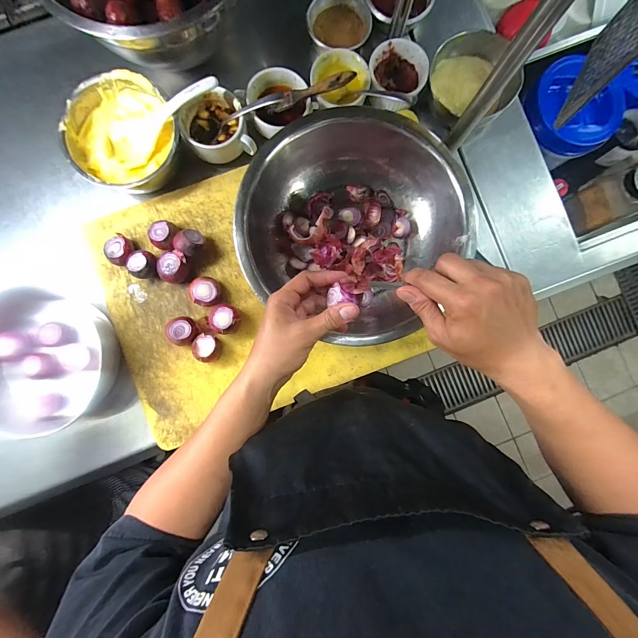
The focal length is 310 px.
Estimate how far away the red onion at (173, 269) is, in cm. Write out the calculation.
Edge pixels: (174, 250), (174, 284)
Physical span ≈ 5.3 cm
Span in the image = 284 − 250 = 34 px
Depth = focal length × physical span ÷ span in the image = 310 × 5.3 ÷ 34 = 48.3 cm
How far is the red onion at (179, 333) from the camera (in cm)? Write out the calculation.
Edge pixels: (165, 331), (198, 331)
Physical span ≈ 5.2 cm
Span in the image = 198 − 165 = 33 px
Depth = focal length × physical span ÷ span in the image = 310 × 5.2 ÷ 33 = 48.8 cm
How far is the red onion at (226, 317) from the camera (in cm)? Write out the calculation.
Edge pixels: (207, 319), (240, 319)
Physical span ≈ 5.2 cm
Span in the image = 240 − 207 = 33 px
Depth = focal length × physical span ÷ span in the image = 310 × 5.2 ÷ 33 = 48.8 cm
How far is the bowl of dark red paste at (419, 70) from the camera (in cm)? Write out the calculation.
Edge pixels: (397, 38), (397, 110)
Physical span ≈ 12.2 cm
Span in the image = 110 − 38 = 72 px
Depth = focal length × physical span ÷ span in the image = 310 × 12.2 ÷ 72 = 52.5 cm
